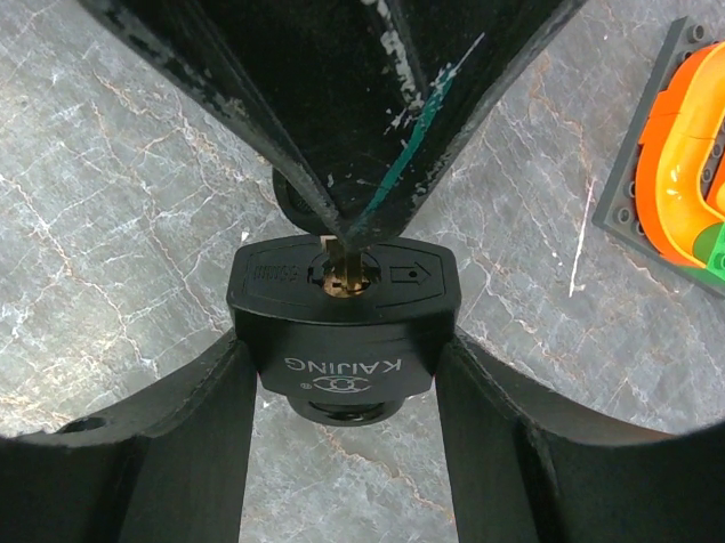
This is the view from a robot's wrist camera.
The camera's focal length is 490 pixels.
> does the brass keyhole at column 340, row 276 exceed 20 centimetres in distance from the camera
Nope.
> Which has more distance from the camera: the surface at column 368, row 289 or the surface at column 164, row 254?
The farther one is the surface at column 164, row 254.
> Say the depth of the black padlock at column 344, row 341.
It's about 12.0 centimetres away.
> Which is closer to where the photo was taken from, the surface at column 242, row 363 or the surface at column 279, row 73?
Going with the surface at column 279, row 73.
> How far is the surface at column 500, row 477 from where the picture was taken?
8.2 centimetres, roughly.
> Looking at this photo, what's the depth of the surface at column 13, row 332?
Approximately 18.9 centimetres.
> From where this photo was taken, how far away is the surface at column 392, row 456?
25.6 centimetres from the camera.
